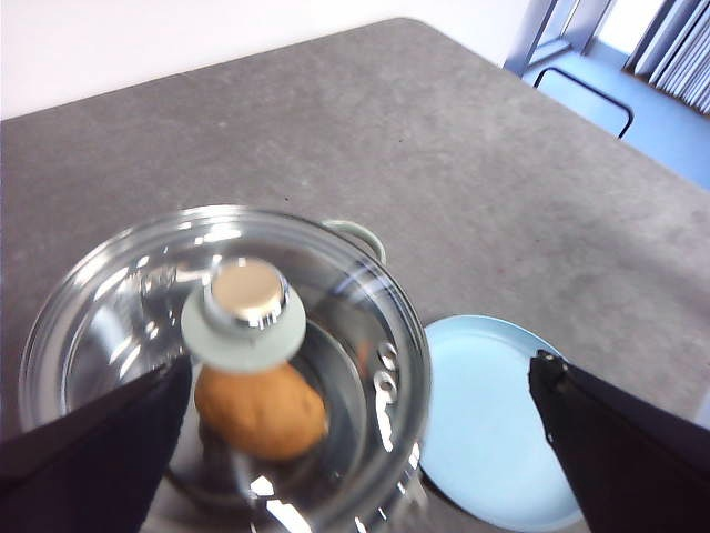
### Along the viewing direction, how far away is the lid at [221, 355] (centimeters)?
28.1

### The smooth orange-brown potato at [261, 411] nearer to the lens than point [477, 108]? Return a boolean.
true

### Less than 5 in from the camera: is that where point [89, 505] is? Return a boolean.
true

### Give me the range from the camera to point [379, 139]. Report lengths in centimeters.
75.1

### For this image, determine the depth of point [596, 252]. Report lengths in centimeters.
67.4

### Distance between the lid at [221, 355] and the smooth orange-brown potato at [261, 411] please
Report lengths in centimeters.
6.7

